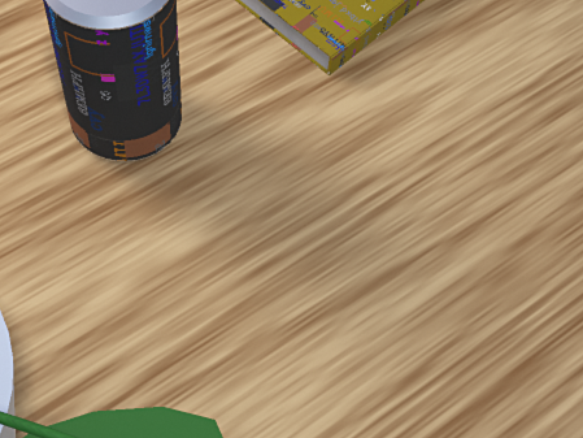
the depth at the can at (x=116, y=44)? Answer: Approximately 19 in
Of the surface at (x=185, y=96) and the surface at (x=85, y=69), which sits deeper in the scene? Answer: The surface at (x=185, y=96)
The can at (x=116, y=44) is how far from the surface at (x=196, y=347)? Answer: Approximately 6 in
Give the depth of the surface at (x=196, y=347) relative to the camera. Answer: Approximately 20 in
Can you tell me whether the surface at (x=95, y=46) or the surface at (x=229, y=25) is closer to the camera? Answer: The surface at (x=95, y=46)
